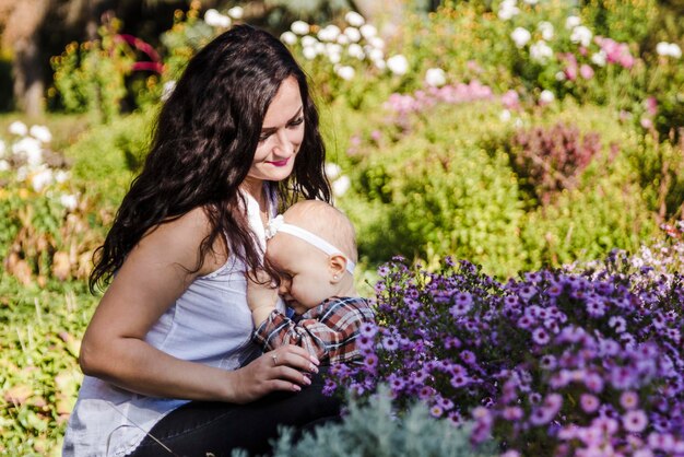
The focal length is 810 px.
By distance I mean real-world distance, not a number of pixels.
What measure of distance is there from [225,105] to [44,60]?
20366 mm

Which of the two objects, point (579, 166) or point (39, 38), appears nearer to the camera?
point (579, 166)

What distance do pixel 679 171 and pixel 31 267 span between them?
12.9 feet

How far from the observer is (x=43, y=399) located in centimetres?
344

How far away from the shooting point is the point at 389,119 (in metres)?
7.70

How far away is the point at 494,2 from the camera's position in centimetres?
1018

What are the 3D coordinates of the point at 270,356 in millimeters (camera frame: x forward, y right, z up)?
(2123, -187, -336)

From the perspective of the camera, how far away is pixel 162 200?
2.22m

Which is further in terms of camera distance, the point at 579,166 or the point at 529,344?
the point at 579,166

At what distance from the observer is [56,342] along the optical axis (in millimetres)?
3703

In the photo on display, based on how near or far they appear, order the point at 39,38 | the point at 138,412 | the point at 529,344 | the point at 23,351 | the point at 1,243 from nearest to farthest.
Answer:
1. the point at 529,344
2. the point at 138,412
3. the point at 23,351
4. the point at 1,243
5. the point at 39,38

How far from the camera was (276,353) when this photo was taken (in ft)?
6.97

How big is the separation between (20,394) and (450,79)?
6434mm

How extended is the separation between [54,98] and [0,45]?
207 cm

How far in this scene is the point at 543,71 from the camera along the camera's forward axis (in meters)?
8.42

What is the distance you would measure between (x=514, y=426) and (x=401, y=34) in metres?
9.22

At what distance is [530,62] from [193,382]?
23.7 ft

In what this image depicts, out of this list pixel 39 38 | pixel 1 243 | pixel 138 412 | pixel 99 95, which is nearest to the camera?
pixel 138 412

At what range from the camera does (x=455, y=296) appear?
195 cm

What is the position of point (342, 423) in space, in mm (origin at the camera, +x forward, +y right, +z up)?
(2020, 1, -486)

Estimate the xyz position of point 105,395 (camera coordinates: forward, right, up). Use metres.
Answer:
(2.27, -0.66, -0.47)

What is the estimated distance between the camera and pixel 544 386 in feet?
5.37

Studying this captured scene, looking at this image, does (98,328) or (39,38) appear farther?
(39,38)
